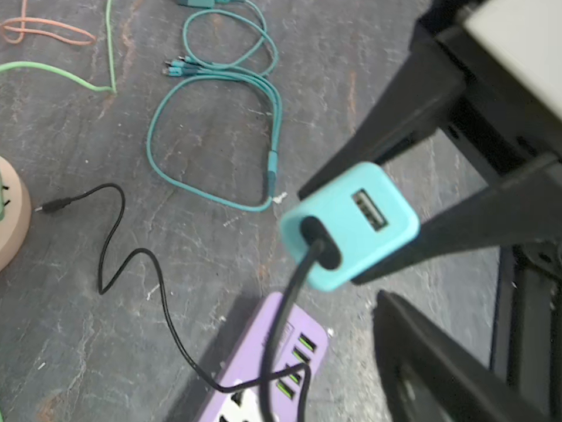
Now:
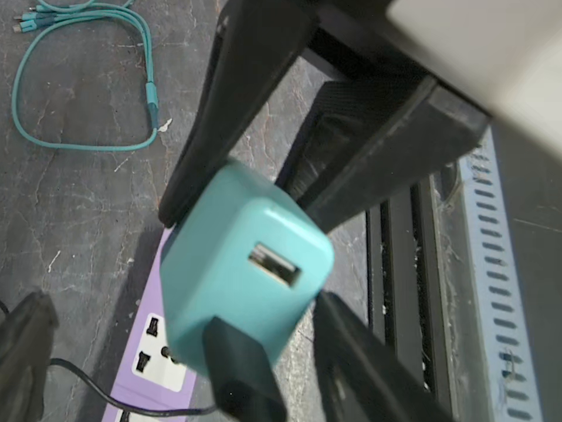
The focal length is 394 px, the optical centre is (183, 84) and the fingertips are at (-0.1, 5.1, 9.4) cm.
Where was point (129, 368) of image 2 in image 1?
out of view
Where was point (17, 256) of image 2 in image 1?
[123, 274]
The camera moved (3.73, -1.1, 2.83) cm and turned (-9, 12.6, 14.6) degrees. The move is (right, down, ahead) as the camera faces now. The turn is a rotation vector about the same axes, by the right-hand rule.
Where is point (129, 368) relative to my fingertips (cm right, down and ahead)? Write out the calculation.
Same point in image 1: out of view, so can't triangulate
Estimated depth ≈ 25.0 cm
Right of the camera ≈ -3.4 cm
Down from the camera ≈ 16.9 cm
Offset = (right, down, depth) - fingertips = (-3.4, 16.9, 25.0) - (-0.1, 5.1, 9.4) = (-3.3, 11.8, 15.6) cm
Between the fingers? no
